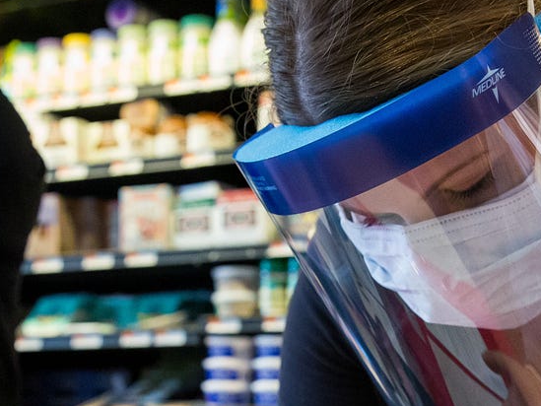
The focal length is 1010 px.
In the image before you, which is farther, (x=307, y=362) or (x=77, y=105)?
(x=77, y=105)

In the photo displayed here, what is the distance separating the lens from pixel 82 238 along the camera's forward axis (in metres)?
3.93

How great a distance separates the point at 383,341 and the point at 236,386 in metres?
2.58

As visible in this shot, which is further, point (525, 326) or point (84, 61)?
point (84, 61)

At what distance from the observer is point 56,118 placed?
4.17 meters

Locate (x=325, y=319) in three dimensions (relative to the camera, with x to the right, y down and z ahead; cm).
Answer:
(6, 12, 108)

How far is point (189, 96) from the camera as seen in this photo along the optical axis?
390cm

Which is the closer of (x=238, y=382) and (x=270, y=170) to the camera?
(x=270, y=170)

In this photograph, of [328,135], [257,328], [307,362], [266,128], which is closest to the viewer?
[328,135]

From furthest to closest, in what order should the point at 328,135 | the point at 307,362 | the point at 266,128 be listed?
the point at 307,362 → the point at 266,128 → the point at 328,135

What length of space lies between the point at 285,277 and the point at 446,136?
2.71 m

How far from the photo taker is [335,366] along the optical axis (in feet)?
3.54

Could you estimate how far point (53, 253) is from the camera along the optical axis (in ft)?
12.6

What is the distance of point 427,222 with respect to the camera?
2.67 feet

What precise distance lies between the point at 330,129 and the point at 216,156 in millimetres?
2808

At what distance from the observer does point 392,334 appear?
89 centimetres

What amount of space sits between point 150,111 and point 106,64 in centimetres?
24

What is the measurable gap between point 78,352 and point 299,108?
3.55 meters

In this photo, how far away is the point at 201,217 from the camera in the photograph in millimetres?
3572

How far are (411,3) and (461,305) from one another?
0.25 meters

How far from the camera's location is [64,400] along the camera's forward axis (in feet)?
12.8

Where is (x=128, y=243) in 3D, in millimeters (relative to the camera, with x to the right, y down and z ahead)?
(-498, 146, 3678)

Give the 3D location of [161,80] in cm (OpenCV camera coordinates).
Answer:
(-38, -43, 366)
